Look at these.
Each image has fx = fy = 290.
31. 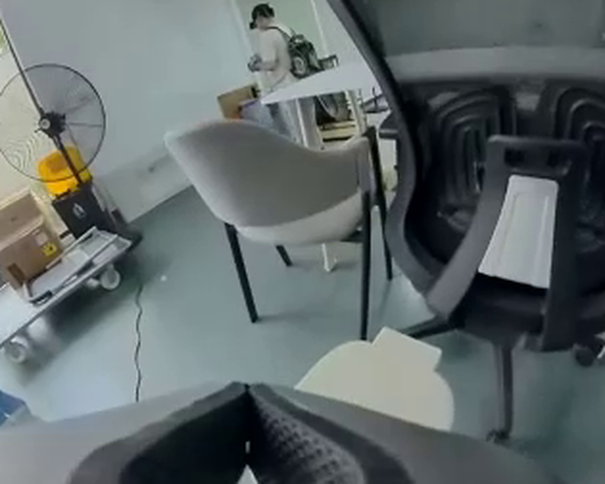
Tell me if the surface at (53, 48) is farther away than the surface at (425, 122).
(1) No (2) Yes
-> (2) Yes
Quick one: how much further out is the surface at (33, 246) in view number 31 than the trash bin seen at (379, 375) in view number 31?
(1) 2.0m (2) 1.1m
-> (2) 1.1m
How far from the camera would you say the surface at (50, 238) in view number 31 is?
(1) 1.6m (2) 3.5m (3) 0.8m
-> (1) 1.6m
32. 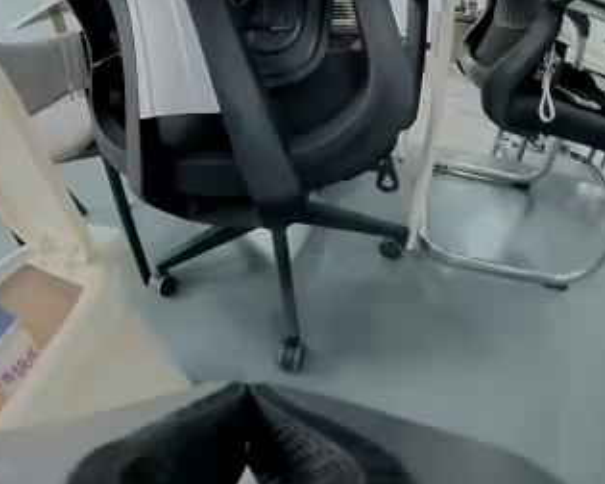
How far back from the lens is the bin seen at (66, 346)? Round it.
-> 0.2m
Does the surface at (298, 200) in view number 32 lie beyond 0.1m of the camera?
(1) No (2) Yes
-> (2) Yes
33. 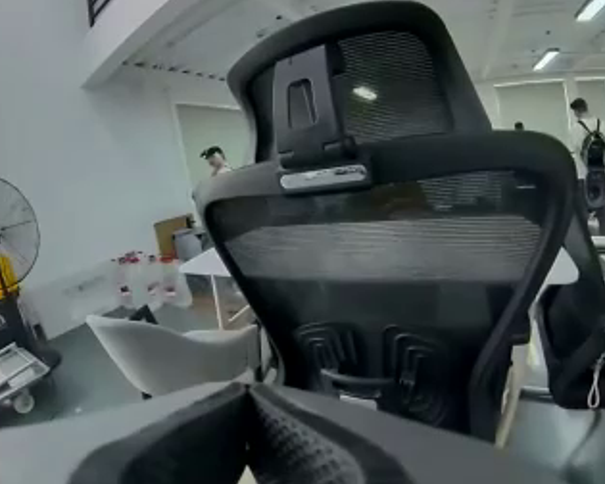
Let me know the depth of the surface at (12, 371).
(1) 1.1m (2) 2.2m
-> (1) 1.1m
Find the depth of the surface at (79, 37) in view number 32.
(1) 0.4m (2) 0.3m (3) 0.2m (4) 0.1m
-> (1) 0.4m
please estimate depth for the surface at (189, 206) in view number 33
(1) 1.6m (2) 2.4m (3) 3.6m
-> (3) 3.6m
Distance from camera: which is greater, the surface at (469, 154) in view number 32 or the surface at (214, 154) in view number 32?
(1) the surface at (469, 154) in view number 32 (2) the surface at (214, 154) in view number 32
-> (1) the surface at (469, 154) in view number 32
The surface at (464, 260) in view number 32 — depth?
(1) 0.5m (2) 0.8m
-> (2) 0.8m
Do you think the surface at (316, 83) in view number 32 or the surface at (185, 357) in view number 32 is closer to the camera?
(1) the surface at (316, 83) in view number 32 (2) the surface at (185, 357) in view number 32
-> (1) the surface at (316, 83) in view number 32
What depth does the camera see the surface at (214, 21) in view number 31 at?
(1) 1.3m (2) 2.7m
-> (2) 2.7m
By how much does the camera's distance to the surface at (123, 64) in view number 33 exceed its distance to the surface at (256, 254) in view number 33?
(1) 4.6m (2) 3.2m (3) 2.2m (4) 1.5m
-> (3) 2.2m
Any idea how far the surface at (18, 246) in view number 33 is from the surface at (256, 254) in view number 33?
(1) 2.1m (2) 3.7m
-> (1) 2.1m
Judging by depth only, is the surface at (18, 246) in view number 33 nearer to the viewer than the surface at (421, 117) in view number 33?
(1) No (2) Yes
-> (1) No
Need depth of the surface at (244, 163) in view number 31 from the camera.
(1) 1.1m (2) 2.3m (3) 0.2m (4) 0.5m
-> (4) 0.5m
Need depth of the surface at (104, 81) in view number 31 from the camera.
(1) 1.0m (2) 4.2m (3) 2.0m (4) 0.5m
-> (3) 2.0m
